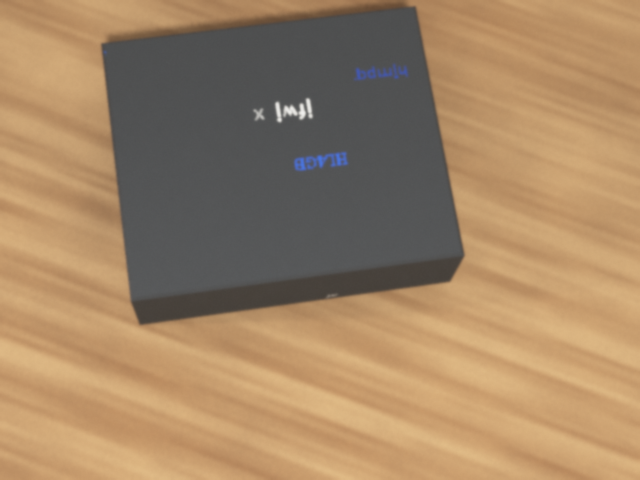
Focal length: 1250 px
the box located at column 279, row 164 distance from lens: 32.7 centimeters
measured depth of pixel column 266, row 126: 33.0 centimeters
pixel column 197, row 151 distance from viewpoint: 32.7 centimeters
3D distance between pixel column 181, row 442 and the box located at column 279, row 164: 7.8 centimeters
pixel column 181, row 442 distance from viewpoint: 33.1 centimeters
estimated depth of pixel column 303, row 111: 33.1 centimeters
